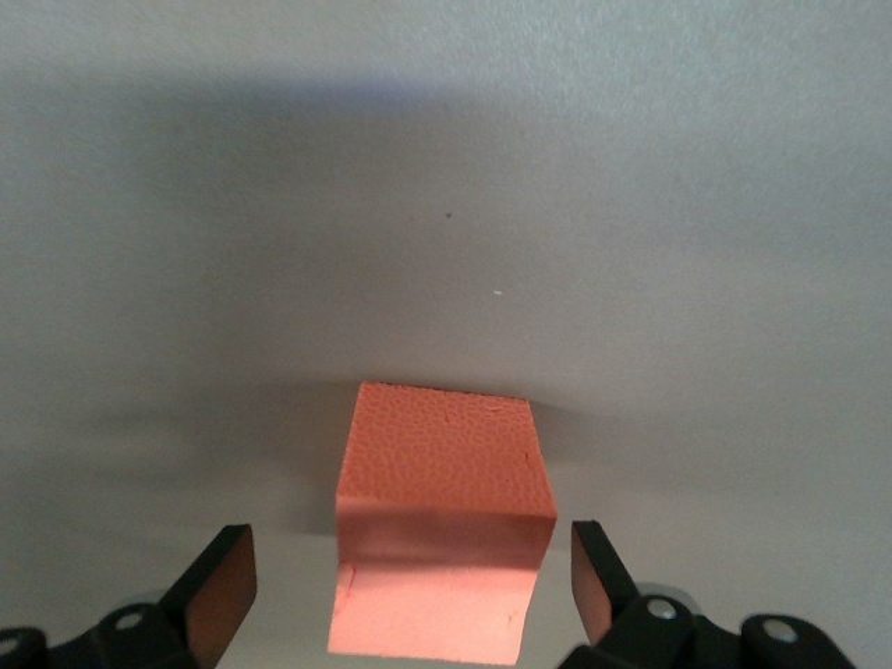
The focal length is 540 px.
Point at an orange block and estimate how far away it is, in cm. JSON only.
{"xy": [448, 512], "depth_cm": 13.7}
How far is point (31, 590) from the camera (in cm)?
23.6
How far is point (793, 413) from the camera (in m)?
0.189
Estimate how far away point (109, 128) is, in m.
0.150
